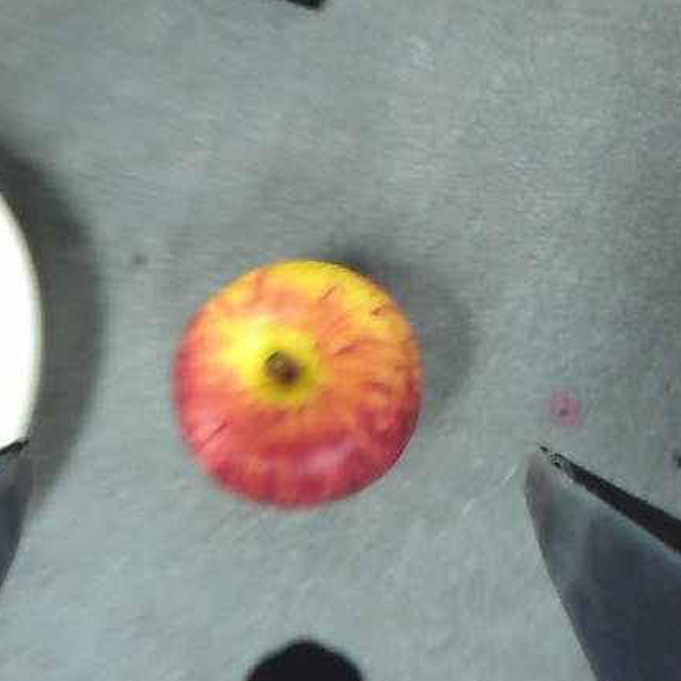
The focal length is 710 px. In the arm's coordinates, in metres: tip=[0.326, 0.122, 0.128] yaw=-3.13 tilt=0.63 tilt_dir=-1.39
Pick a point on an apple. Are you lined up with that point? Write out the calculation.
Apple: pixel (295, 363)
Going straight down, the gripper lands at: (317, 472)
Error right in the image ≈ -0.006 m
Error up in the image ≈ 0.029 m
Image right, in the arm's axes = (cos(yaw), sin(yaw)) = (cos(-3.13), sin(-3.13)) = (-1.000, -0.012)
Image up, in the arm's axes = (-sin(yaw), cos(yaw)) = (0.012, -1.000)
Move = error right · image right + error up · image up = -0.006 · (-1.000, -0.012) + 0.029 · (0.012, -1.000) = (0.006, -0.029) m
New position = tip + move = (0.326, 0.122) + (0.006, -0.029) = (0.332, 0.093) m
Length of the move = √(0.006² + (-0.029)²) = 0.030 m
Lined up (within 0.02 m)? 0.030 ≥ 0.02, so no
